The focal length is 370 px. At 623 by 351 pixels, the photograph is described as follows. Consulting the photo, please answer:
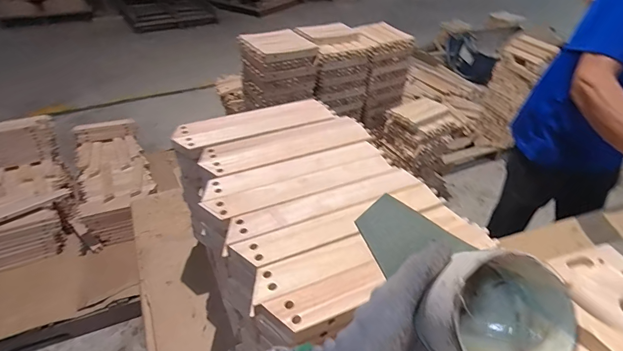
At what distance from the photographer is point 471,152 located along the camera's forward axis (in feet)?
7.55

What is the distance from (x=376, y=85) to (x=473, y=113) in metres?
1.11

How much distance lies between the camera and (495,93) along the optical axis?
2242 mm

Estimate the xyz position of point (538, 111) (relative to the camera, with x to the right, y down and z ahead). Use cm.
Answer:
(65.4, -18.3, 107.4)

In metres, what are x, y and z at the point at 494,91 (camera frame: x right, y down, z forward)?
(1.103, -0.506, 2.249)

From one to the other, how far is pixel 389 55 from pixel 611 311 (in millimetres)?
1556

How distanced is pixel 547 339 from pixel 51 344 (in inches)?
67.57

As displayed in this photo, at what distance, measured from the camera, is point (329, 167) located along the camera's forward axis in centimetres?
58.0

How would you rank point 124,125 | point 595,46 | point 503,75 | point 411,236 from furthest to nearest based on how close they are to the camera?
point 503,75, point 124,125, point 595,46, point 411,236

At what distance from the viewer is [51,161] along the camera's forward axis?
1.85 metres

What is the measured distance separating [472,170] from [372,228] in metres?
2.25

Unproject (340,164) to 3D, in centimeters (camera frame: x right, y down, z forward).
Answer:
(4.5, -1.7, 58.4)

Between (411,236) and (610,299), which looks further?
(610,299)

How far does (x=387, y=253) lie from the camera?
271 mm

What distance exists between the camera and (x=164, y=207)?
2.967 ft

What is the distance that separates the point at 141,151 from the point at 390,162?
5.780ft

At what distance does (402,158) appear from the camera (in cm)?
183.6

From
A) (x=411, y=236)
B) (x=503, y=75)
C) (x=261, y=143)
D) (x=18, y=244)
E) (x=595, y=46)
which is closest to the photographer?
(x=411, y=236)

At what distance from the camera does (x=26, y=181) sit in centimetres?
171.7

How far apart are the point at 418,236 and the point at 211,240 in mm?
356

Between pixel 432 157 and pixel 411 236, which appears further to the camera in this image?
pixel 432 157

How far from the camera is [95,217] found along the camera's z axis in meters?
1.60

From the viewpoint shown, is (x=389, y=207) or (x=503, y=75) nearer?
(x=389, y=207)
